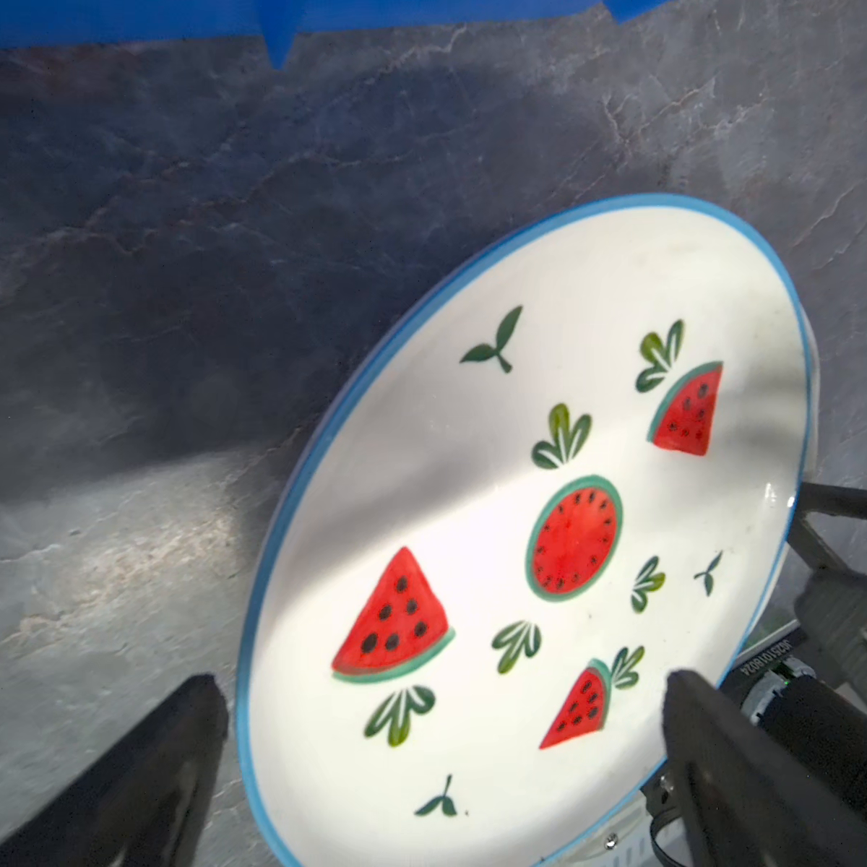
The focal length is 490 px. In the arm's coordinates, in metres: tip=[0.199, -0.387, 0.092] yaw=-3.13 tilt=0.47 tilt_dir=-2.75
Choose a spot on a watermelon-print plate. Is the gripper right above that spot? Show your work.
Watermelon-print plate: pixel (527, 540)
Spot straight below the gripper: (373, 608)
Offset right in the picture: about 0.051 m
Offset up in the picture: about 0.002 m
Picture right, in the arm's axes = (cos(yaw), sin(yaw)) = (cos(-3.13), sin(-3.13)) = (-1.000, -0.012)
Picture up, in the arm's axes = (-sin(yaw), cos(yaw)) = (0.012, -1.000)
Move = offset right * picture right + offset up * picture up = 0.051 * (-1.000, -0.012) + 0.002 * (0.012, -1.000) = (-0.051, -0.003) m
Goal = tip + move = (0.199, -0.387) + (-0.051, -0.003) = (0.148, -0.390) m
Length of the move = sqrt((-0.051)^2 + (-0.003)^2) = 0.051 m
Lined up (within 0.02 m)? 0.051 >= 0.02, so no
